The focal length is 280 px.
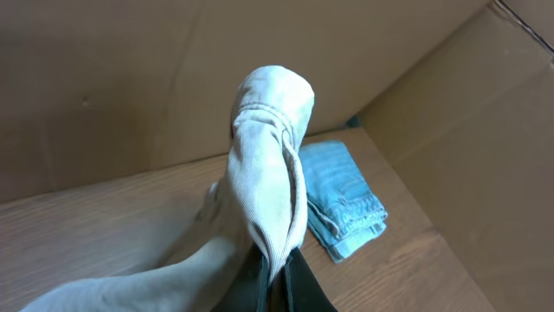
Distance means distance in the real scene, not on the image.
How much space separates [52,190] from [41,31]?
1.021ft

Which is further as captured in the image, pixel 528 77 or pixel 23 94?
pixel 528 77

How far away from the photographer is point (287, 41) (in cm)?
39.9

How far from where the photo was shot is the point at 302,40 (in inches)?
16.23

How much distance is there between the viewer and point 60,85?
0.286 m

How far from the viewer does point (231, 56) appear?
1.221 ft

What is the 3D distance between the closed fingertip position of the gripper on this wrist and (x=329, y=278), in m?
0.550

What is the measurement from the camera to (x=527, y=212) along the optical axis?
660 mm

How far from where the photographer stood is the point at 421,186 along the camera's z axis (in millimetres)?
853

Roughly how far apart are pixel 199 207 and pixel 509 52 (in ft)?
2.450

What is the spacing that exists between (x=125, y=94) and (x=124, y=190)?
0.759 feet

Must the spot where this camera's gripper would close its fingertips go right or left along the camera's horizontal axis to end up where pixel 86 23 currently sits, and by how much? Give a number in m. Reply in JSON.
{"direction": "left", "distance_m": 0.168}

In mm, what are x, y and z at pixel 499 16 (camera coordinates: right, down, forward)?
(487, -309, 615)

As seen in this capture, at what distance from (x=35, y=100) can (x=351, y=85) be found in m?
0.574

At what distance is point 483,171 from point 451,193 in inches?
4.24

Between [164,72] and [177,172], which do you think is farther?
[177,172]

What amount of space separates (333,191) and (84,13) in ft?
1.751

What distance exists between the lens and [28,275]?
0.385 metres

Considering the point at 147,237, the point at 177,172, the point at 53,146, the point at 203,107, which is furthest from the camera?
the point at 177,172

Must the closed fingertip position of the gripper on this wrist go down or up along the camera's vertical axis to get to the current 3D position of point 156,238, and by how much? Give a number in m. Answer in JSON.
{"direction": "down", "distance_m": 0.107}

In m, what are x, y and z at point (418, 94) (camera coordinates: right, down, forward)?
(0.396, -0.178, 0.792)

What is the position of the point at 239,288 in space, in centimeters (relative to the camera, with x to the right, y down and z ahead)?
(-0.9, 2.9, 6.3)

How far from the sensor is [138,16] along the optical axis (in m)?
0.261

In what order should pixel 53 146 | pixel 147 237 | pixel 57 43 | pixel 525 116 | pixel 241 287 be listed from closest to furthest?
pixel 241 287 < pixel 57 43 < pixel 53 146 < pixel 147 237 < pixel 525 116

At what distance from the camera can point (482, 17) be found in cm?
63.7

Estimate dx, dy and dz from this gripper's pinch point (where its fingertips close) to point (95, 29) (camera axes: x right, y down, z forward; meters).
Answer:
(-0.165, -0.150, 0.157)

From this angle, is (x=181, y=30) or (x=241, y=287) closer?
(x=241, y=287)
